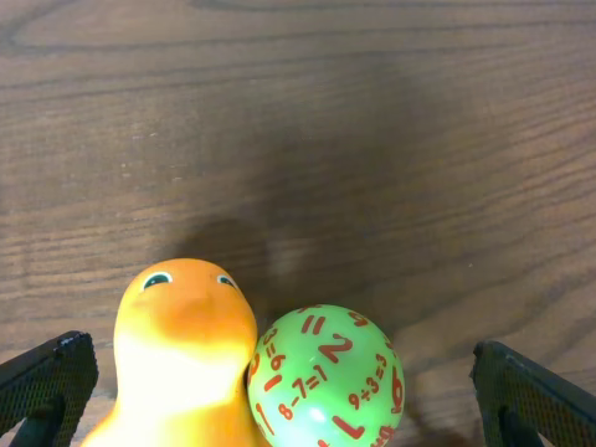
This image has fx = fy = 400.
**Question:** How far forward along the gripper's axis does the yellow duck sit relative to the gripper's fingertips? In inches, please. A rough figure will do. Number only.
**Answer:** 2

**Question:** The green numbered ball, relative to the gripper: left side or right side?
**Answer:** right

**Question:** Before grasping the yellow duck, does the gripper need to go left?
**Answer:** Yes

